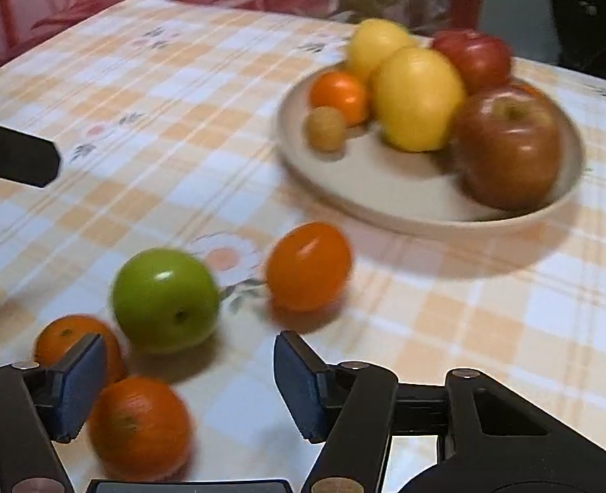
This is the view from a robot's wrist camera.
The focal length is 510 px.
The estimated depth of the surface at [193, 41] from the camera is 471 mm.
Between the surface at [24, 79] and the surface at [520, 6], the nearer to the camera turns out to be the surface at [24, 79].
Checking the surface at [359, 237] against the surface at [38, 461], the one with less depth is the surface at [38, 461].
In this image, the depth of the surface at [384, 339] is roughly 219 mm.
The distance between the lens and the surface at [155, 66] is 432 mm.
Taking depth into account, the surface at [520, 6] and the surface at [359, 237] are 1421 mm apart.
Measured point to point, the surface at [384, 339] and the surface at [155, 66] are 340 mm apart.
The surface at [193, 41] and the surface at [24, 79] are 179 mm apart.
